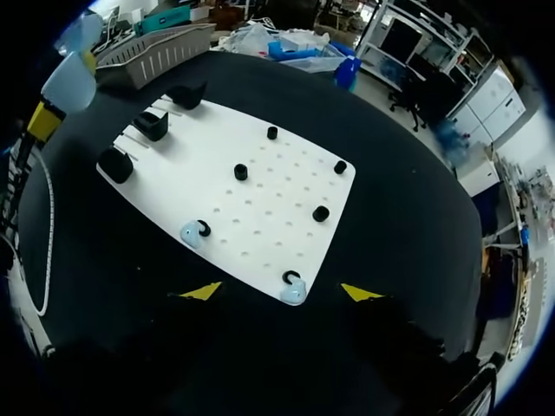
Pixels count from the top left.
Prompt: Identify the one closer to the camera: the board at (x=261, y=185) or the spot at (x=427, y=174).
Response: The board at (x=261, y=185)

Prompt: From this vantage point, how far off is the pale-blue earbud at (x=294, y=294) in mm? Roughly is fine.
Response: 106 mm

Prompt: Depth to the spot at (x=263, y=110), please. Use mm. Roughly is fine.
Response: 211 mm

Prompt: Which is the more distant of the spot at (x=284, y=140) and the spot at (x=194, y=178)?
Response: The spot at (x=284, y=140)

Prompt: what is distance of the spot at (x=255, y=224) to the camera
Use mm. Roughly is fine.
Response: 151 mm

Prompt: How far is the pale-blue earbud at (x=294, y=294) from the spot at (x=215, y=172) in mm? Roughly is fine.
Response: 126 mm

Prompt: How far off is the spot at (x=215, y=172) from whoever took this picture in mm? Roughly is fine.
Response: 161 mm

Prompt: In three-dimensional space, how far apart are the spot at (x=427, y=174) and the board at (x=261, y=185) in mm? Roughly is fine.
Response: 284 mm

